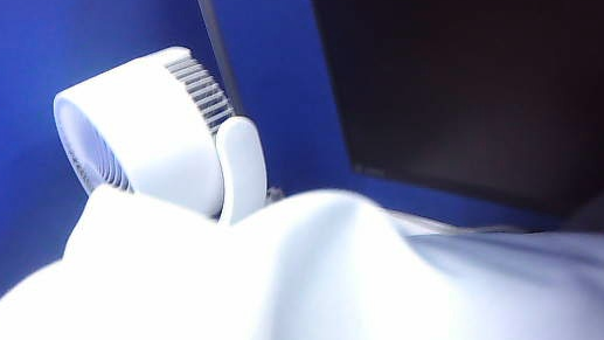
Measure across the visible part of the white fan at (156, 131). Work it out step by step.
Real size ≈ 18.0 cm
Endpoints: (127, 63), (190, 208)
Apparent size = √((190 - 127)² + (208 - 63)²) = 158 px
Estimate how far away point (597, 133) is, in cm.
29.5
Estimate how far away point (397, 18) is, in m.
0.350
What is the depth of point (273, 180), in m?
0.894
